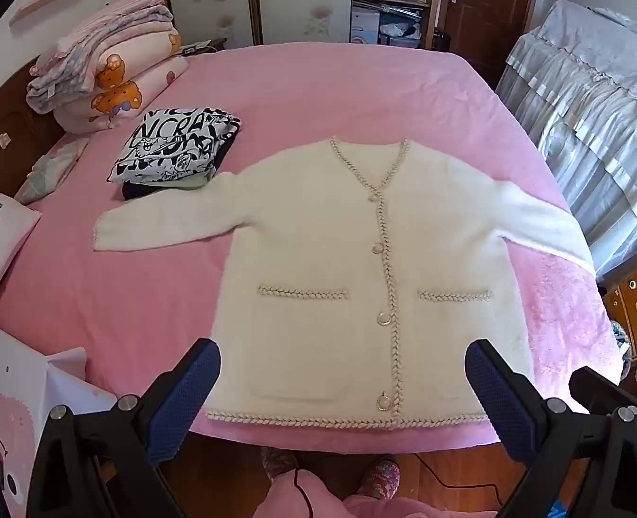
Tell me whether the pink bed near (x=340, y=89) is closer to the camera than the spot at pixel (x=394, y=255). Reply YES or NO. NO
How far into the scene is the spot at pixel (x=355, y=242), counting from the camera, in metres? Depth: 0.526 m.
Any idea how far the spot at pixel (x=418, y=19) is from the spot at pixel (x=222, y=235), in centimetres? roughly 242.0 cm
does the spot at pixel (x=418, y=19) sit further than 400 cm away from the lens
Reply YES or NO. NO
